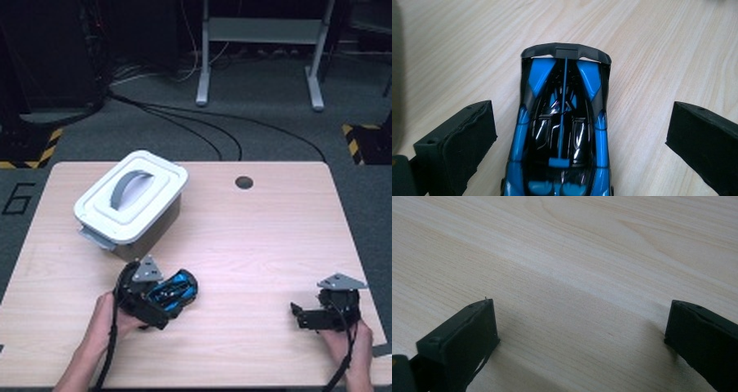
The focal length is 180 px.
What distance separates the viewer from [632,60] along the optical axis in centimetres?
18.0

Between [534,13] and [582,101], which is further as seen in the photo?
[534,13]

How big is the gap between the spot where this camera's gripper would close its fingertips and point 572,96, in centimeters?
1.1

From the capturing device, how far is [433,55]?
0.171m

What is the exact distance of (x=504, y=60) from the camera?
0.565ft

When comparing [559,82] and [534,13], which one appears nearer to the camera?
[559,82]

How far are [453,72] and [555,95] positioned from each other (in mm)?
109

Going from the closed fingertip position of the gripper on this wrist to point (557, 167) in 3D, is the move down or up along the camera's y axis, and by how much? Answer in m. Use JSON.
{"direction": "down", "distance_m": 0.033}

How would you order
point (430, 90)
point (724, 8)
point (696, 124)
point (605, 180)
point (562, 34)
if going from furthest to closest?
point (724, 8), point (562, 34), point (430, 90), point (605, 180), point (696, 124)

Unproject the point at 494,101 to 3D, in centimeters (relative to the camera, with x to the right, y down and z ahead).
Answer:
(-6.1, 0.3, 15.3)

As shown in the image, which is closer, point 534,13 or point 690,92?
point 690,92

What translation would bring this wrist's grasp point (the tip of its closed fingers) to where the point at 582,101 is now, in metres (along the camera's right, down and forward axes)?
(0.002, -0.005, 0.004)

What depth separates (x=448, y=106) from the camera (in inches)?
5.86

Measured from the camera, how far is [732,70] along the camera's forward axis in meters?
0.180

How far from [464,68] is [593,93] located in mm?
126

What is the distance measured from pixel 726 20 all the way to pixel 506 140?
0.283 m

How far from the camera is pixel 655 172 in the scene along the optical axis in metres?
0.134

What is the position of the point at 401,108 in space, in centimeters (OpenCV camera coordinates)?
(-13.6, 0.9, 14.6)

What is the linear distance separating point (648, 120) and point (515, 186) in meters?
0.118

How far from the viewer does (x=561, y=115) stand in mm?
114

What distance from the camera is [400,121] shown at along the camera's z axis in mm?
141

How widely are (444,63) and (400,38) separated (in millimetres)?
59

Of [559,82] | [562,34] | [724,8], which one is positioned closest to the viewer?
[559,82]

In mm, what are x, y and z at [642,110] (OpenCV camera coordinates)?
(68, 11, 156)

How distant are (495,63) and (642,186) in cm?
16.3

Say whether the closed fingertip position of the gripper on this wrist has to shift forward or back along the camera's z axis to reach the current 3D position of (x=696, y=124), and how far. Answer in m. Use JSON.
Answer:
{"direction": "back", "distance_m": 0.041}

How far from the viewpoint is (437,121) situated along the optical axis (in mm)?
143
